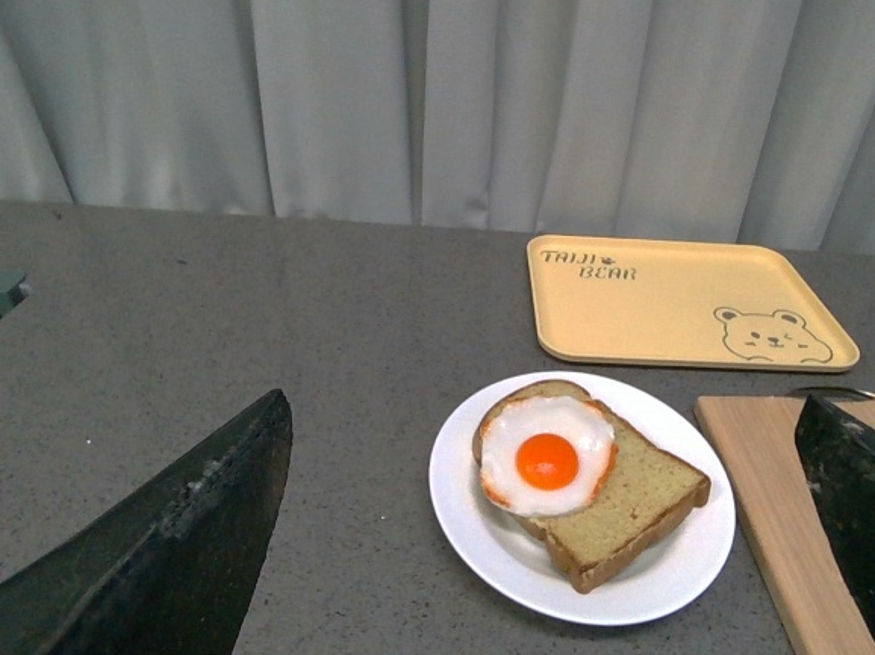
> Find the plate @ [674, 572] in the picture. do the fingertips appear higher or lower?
higher
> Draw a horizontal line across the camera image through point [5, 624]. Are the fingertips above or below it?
above
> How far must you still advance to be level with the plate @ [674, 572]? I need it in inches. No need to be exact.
6
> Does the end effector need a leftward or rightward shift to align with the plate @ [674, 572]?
right
